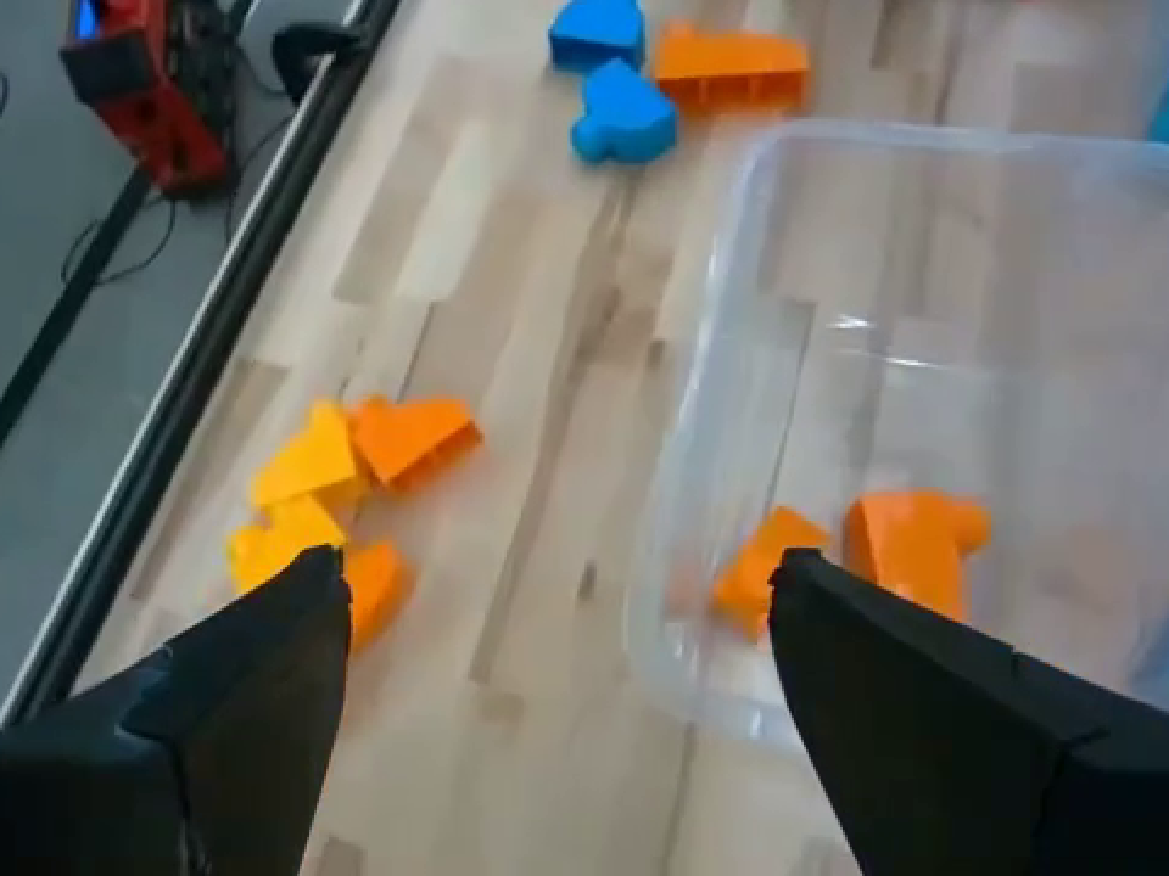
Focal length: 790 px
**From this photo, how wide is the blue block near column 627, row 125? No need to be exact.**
2 inches

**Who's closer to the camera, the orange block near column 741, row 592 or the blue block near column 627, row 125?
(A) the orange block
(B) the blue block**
(A) the orange block

